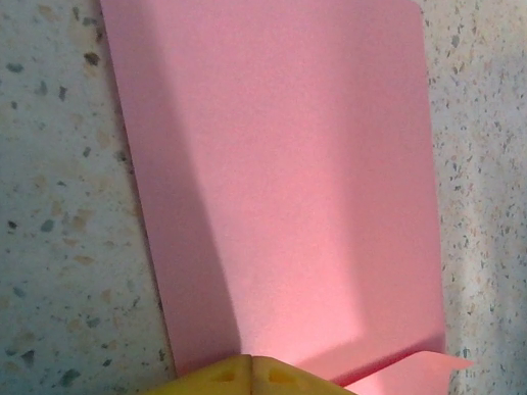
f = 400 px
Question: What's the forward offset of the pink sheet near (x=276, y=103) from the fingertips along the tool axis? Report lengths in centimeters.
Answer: 3 cm

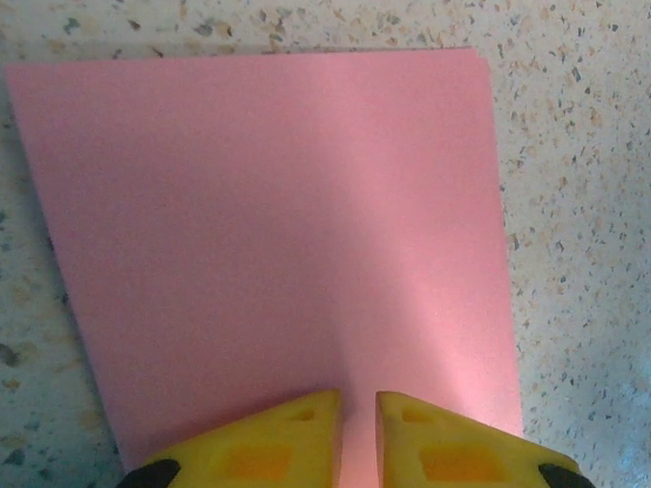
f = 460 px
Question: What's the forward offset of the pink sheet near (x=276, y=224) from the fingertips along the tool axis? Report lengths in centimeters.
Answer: 1 cm

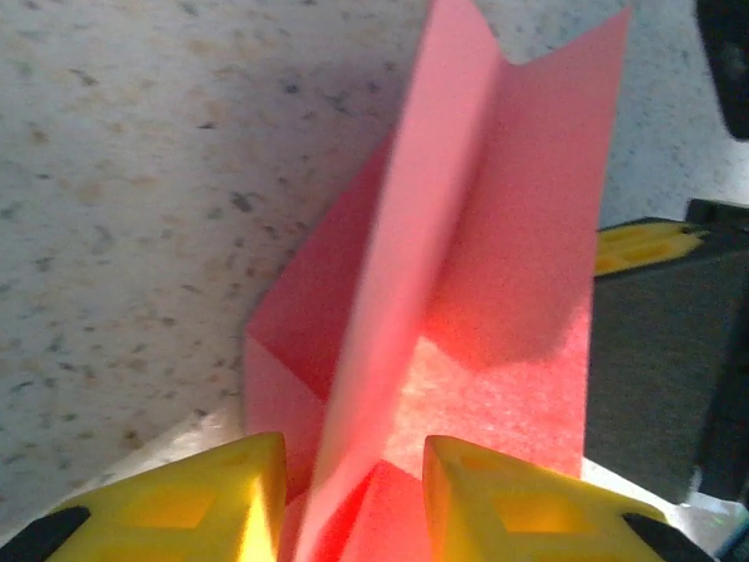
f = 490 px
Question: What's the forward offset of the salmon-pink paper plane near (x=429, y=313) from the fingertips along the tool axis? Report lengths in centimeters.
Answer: 4 cm

